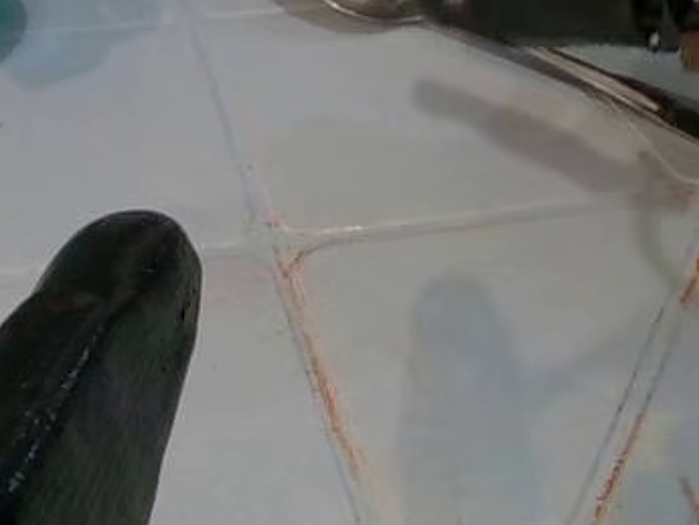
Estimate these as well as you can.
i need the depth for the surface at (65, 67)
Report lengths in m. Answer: The camera sees the surface at (65, 67) at a depth of 0.262 m.
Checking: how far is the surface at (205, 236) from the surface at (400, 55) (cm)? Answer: In the real scene, the surface at (205, 236) and the surface at (400, 55) are separated by 9.0 cm, point to point.
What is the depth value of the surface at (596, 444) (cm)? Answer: Along the camera's viewing axis, the surface at (596, 444) is 16.7 cm out.
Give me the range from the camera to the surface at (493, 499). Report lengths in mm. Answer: The surface at (493, 499) is at a depth of 161 mm.
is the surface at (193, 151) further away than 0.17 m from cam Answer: yes
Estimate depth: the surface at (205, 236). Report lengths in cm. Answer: Seen from the camera, the surface at (205, 236) lies at a depth of 21.1 cm.
